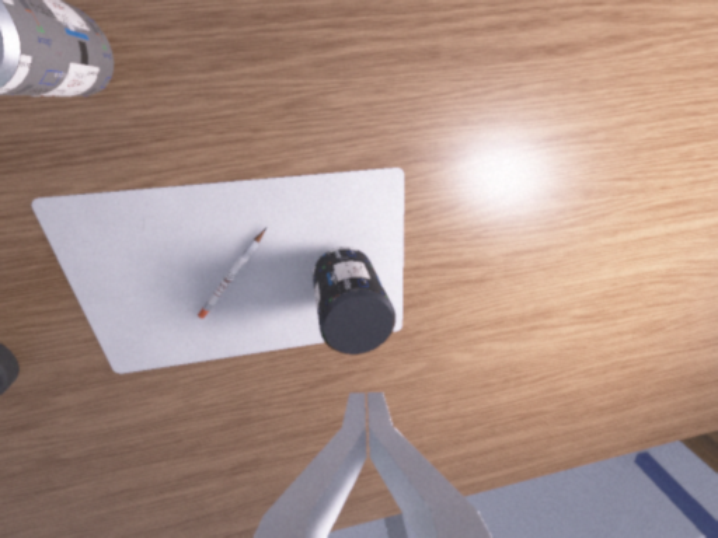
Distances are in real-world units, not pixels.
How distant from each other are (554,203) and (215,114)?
0.400m

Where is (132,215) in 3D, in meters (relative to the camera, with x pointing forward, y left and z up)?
(0.342, 0.227, 0.054)

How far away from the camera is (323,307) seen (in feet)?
1.025

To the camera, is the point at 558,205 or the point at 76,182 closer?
the point at 76,182

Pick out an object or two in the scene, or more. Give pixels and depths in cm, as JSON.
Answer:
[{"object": "pencil", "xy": [230, 275], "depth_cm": 38.0}, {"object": "can", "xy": [351, 301], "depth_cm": 30.4}]

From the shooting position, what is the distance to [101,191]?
1.078 feet

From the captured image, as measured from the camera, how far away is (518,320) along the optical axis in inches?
19.85

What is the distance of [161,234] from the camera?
35.5 centimetres

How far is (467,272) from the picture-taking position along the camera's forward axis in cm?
44.9

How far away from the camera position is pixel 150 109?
0.307 meters

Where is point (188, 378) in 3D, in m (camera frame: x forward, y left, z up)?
(0.443, 0.222, -0.144)

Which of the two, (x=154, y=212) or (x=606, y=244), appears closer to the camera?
(x=154, y=212)

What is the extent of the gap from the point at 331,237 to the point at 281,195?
73 millimetres

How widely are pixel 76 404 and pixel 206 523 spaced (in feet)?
1.049

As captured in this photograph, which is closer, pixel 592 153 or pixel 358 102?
pixel 358 102

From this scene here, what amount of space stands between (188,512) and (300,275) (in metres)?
0.472

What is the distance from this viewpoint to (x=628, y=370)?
608mm

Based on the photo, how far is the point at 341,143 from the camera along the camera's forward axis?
0.349 metres
